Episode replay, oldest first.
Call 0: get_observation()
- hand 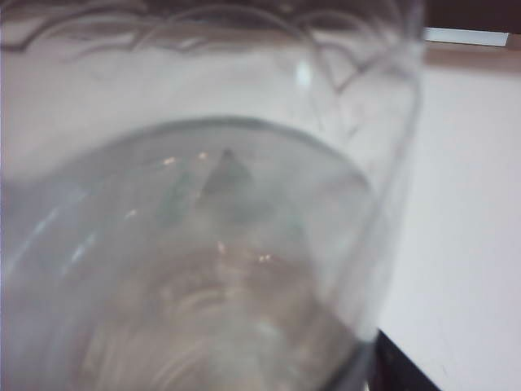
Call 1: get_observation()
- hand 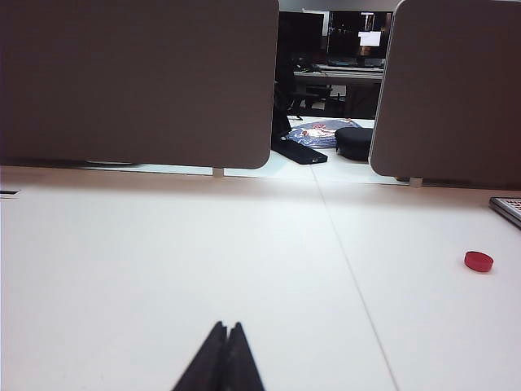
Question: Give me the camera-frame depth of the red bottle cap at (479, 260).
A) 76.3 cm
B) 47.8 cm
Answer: B

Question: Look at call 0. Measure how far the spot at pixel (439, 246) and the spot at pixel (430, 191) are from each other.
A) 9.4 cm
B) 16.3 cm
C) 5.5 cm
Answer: C

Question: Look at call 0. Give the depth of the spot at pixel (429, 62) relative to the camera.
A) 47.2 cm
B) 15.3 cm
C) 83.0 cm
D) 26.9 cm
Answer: A

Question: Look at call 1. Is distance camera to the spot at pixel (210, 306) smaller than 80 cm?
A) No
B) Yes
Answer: B

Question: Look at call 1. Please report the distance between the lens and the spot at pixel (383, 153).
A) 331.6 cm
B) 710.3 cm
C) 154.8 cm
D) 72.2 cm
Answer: D

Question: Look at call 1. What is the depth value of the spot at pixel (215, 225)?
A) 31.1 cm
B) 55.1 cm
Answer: B

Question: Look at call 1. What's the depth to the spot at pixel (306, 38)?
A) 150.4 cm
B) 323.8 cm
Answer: B

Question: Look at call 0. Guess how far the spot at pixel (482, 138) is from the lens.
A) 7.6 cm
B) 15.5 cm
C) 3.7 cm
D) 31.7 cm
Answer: D

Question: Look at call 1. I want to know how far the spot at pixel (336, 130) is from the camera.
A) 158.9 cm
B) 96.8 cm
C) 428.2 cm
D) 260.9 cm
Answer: B

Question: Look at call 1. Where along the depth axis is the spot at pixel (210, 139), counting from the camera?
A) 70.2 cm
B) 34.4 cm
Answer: A

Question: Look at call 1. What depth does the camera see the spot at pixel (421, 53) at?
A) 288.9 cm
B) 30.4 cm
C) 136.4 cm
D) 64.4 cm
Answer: D

